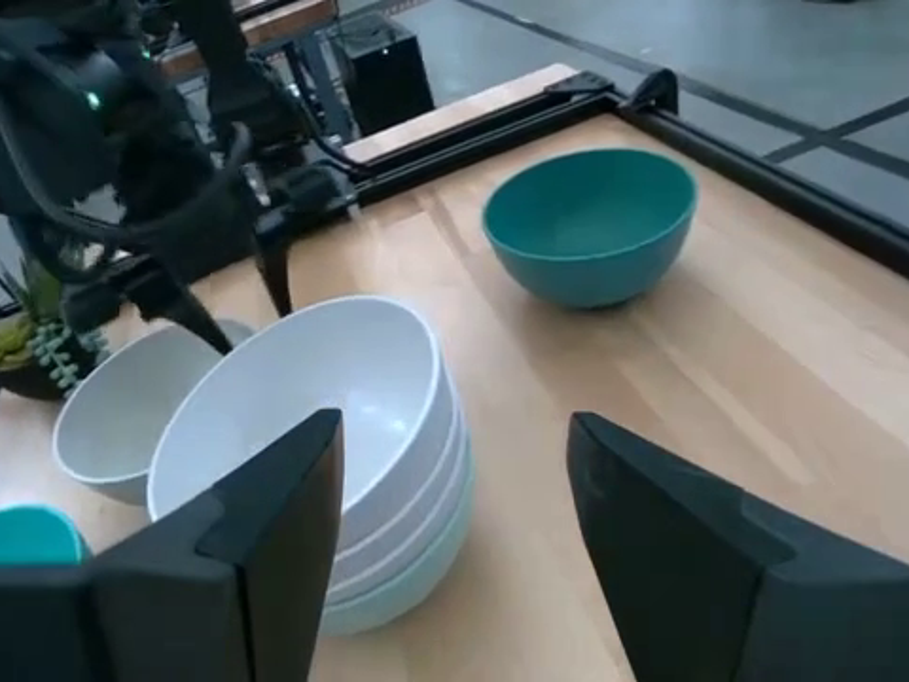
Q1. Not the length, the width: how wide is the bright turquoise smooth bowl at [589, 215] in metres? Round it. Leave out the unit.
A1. 0.14

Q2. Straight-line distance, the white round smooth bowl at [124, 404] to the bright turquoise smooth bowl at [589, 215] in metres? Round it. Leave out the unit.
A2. 0.40

